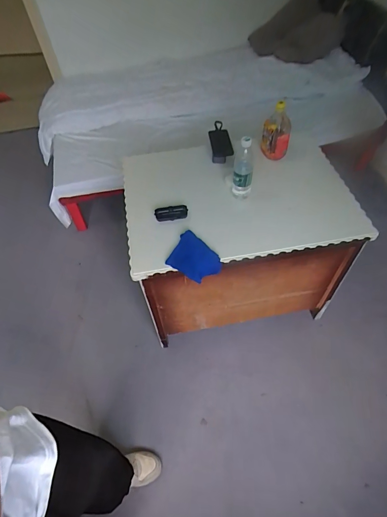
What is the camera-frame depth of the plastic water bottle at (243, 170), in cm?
106.4
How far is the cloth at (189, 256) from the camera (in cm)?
101.5
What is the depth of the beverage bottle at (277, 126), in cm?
111.4
